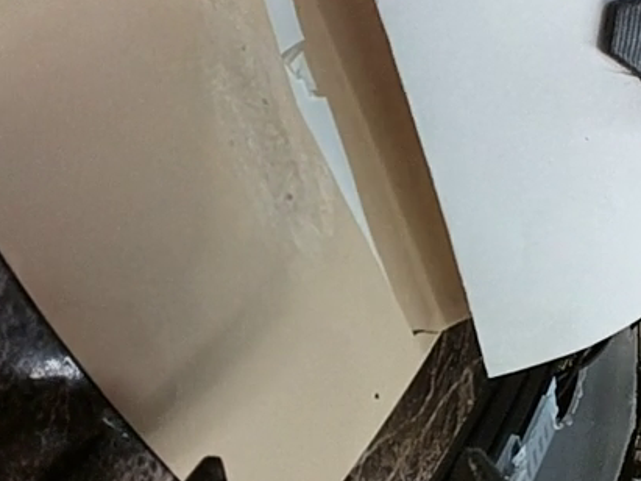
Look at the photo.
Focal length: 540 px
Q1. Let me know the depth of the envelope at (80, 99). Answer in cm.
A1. 9.6 centimeters

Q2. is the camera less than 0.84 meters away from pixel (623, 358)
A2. yes

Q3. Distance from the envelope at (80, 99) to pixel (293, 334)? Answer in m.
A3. 0.082 meters

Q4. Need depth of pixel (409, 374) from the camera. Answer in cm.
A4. 18.9 centimeters

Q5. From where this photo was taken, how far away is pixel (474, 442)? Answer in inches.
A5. 9.7 inches

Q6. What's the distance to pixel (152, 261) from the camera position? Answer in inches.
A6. 4.4 inches

